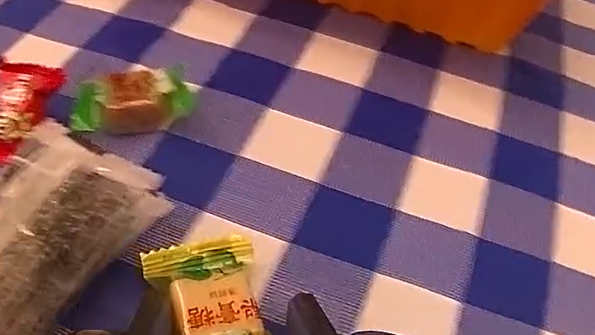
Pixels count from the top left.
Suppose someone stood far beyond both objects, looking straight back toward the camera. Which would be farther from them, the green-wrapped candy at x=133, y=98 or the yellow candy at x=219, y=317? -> The yellow candy
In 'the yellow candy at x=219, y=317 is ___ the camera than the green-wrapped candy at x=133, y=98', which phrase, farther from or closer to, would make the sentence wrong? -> Farther from
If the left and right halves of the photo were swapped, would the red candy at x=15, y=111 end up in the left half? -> No
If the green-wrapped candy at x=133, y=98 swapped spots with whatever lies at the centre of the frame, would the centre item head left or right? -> Left
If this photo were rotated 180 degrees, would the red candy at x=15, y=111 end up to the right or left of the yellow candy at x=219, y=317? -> Right
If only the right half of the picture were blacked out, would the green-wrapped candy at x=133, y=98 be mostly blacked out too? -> No
